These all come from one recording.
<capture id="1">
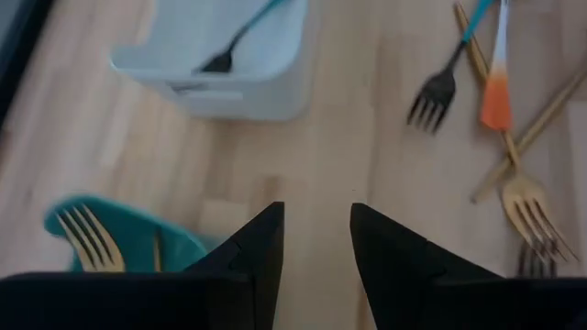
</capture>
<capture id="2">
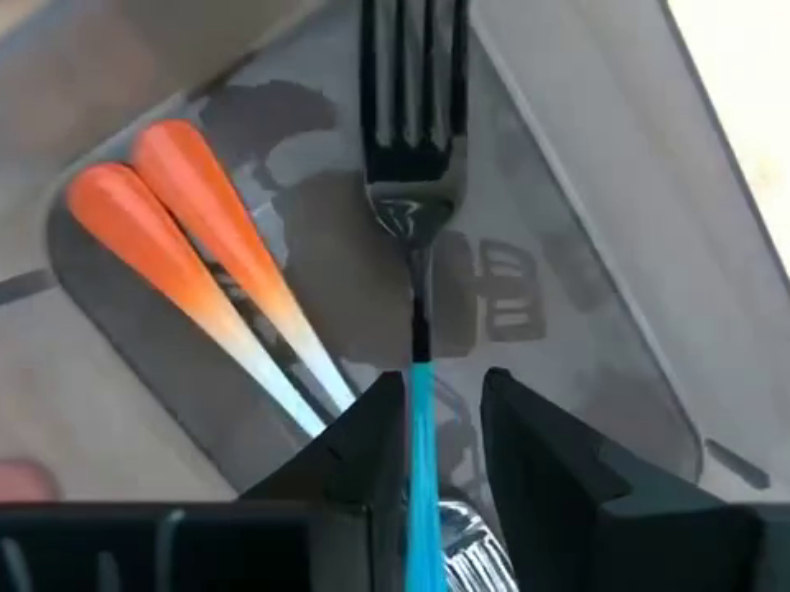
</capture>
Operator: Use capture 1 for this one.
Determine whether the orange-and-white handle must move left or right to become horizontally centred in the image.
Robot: left
